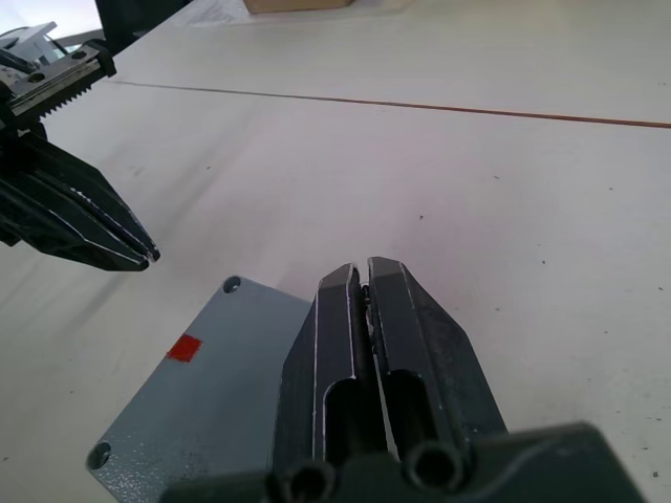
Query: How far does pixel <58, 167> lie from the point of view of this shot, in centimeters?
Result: Approx. 14.3 centimeters
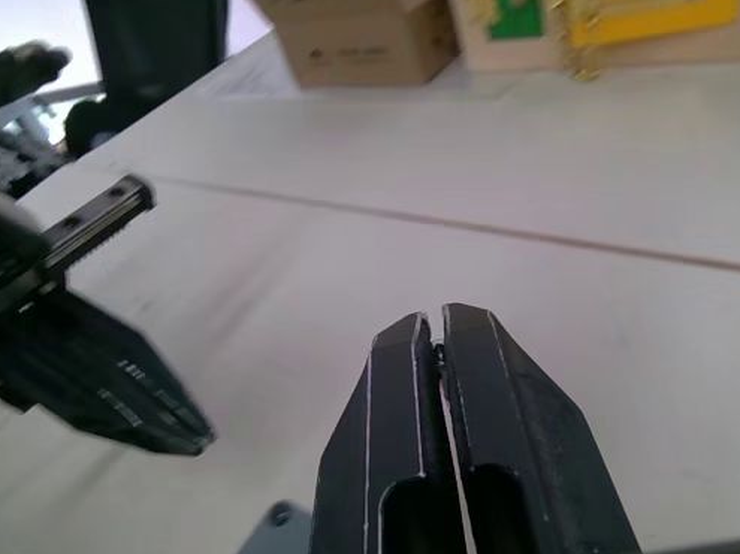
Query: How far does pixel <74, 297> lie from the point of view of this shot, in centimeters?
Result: Approx. 17.8 centimeters
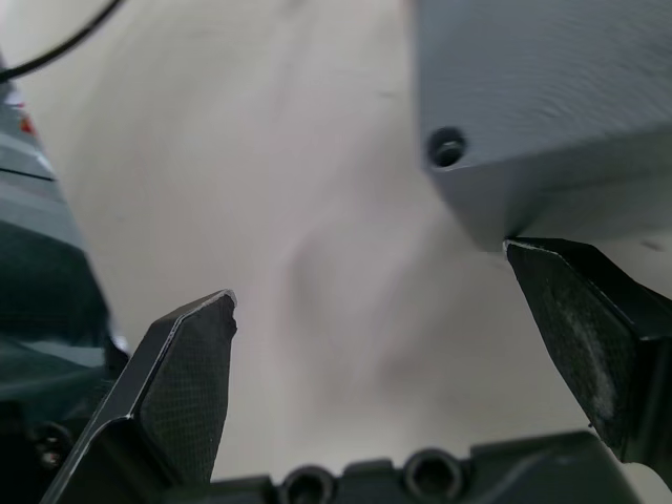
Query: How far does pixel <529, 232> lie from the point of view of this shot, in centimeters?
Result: Approx. 9.9 centimeters
